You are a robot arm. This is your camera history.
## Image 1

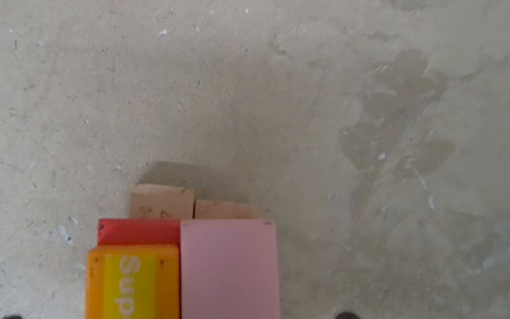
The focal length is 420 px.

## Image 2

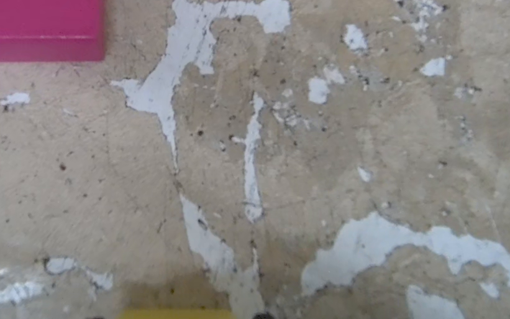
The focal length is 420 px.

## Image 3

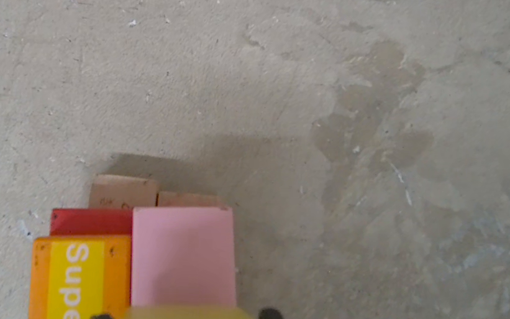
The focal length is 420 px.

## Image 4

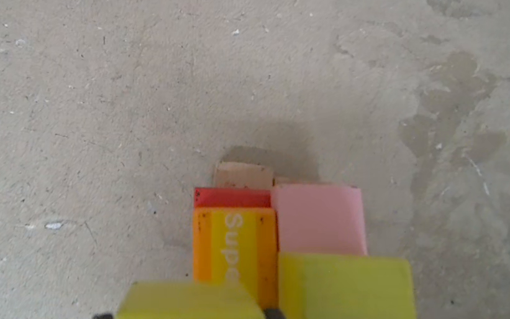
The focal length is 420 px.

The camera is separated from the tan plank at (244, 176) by 18.3 cm.
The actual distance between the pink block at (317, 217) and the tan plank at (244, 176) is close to 4.0 cm.
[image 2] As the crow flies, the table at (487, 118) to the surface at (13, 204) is 14.3 cm.
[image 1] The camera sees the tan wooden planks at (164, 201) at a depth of 16.0 cm.
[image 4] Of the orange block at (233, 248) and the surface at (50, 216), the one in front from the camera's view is the orange block at (233, 248).
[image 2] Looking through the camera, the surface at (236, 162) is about 12.3 cm away.
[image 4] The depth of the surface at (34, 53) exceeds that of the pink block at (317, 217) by 3.5 cm.
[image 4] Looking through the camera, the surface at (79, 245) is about 18.0 cm away.
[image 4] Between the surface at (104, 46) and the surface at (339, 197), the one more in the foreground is the surface at (339, 197).
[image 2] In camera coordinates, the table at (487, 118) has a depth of 14.5 cm.
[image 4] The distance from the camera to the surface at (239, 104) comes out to 20.3 cm.
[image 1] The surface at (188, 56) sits 18.3 cm from the camera.
